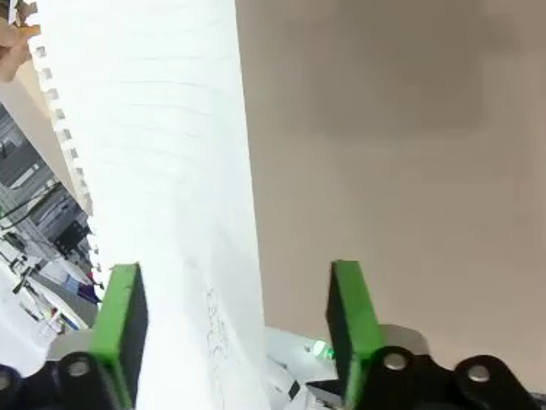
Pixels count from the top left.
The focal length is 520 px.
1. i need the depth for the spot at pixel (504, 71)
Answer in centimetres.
22.0 cm
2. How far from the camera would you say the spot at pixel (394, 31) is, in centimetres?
24.0 cm
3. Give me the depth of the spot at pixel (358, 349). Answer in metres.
0.108 m
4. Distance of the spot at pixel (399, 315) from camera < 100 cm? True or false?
True
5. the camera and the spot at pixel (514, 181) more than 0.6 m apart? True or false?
False
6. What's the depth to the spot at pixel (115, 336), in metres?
0.114 m
